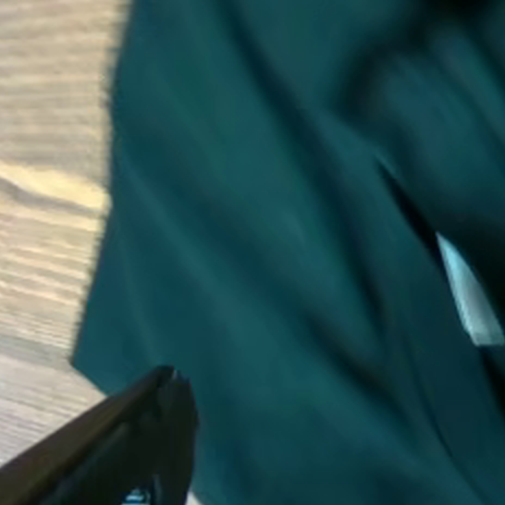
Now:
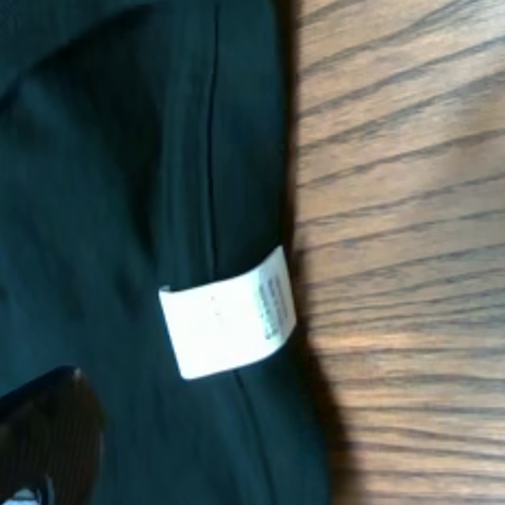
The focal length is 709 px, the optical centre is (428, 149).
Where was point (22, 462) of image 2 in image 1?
on the gripper
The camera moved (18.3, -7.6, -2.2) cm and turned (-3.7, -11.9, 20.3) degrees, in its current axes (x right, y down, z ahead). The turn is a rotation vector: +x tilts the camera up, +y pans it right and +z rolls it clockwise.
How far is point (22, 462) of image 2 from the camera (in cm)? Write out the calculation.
In image 1: it moves with the camera, so can't triangulate
Estimated depth ≈ 7.8 cm
